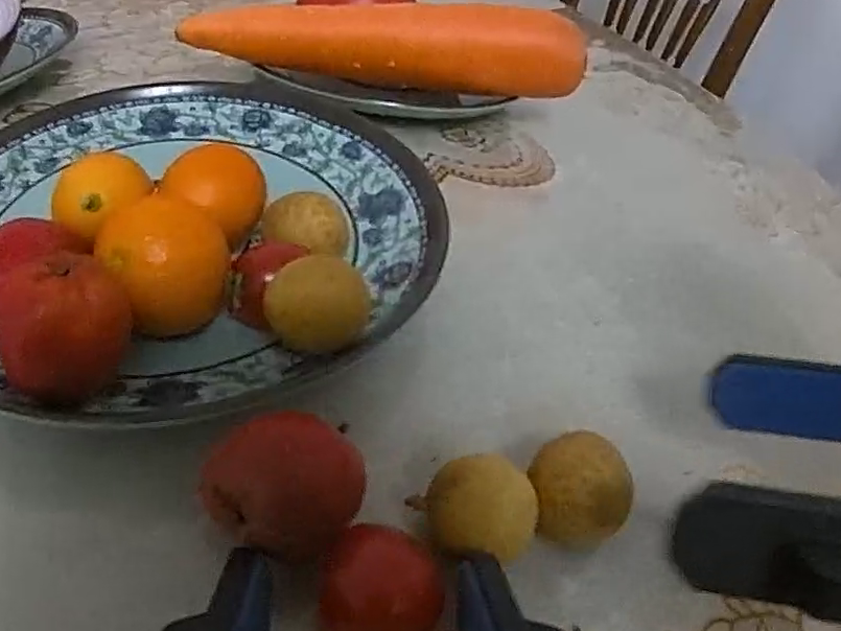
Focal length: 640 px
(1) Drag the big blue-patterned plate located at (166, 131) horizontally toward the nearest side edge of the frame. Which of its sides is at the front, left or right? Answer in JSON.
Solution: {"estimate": "left"}
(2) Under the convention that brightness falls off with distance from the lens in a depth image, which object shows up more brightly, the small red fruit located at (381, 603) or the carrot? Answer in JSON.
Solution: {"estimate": "the small red fruit"}
